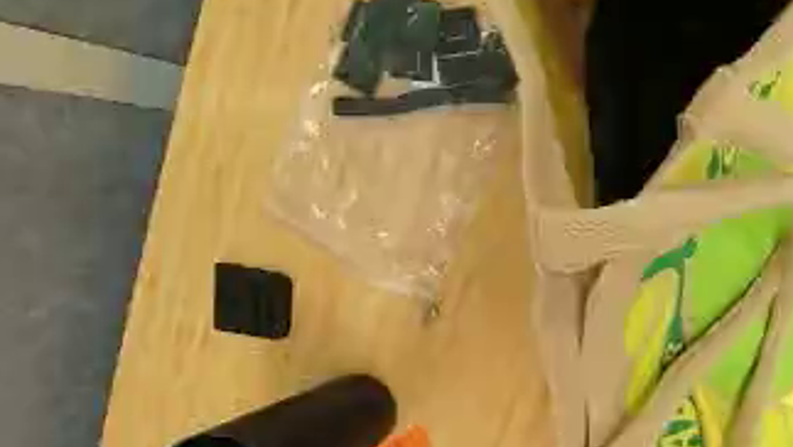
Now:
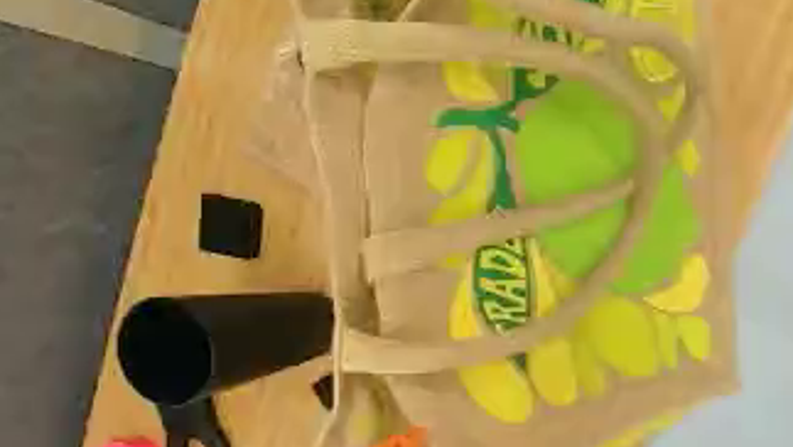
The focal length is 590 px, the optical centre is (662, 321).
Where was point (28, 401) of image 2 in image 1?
out of view
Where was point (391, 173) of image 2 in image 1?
[601, 359]
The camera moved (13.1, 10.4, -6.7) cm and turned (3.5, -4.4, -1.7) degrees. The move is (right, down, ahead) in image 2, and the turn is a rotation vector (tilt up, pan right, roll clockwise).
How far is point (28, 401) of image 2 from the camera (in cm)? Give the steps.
Match in image 1: out of view, so can't triangulate
Estimated depth ≈ 63.6 cm
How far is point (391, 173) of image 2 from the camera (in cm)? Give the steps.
Match in image 1: (601, 359)
Lens distortion: small
Corrected for the turn = (601, 359) rotated by (-3.5, 4.4, 1.7) degrees = (645, 394)
Shift in x = 645 - 391 = 254 px
Pixels from centre = 645 - 662 = -17 px
Depth = (focal length · move right - pixels from centre · move ahead) / shift = (590 · 13.1 - (-17) · (-6.7)) / 254 = (7729 - 113.9) / 254 = 7615.1 / 254 = 30.0 cm
